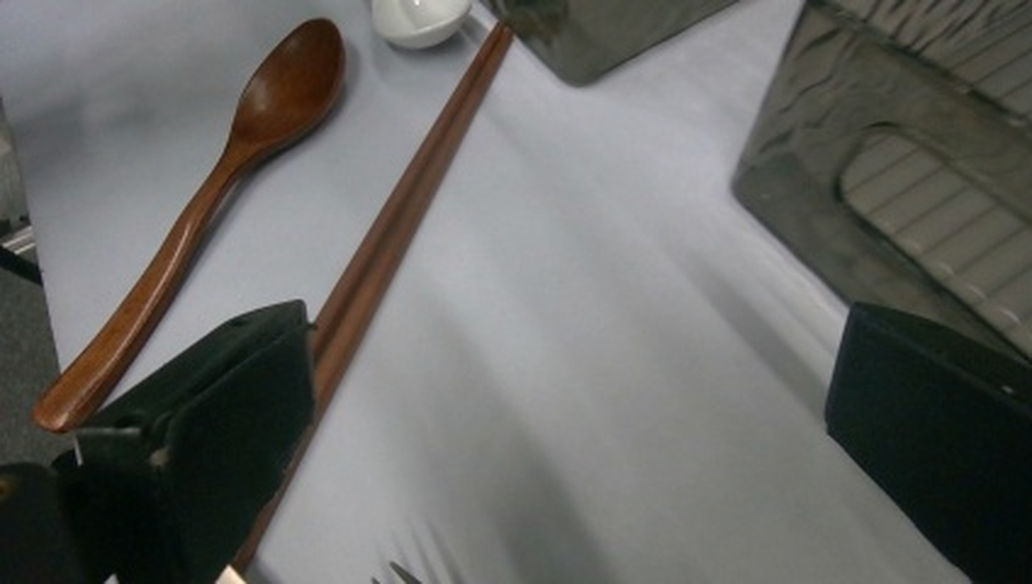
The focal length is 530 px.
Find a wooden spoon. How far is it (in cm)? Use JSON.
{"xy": [242, 135], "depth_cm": 21.0}
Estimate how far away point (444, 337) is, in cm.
17.5
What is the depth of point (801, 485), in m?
0.145
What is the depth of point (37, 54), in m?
0.266
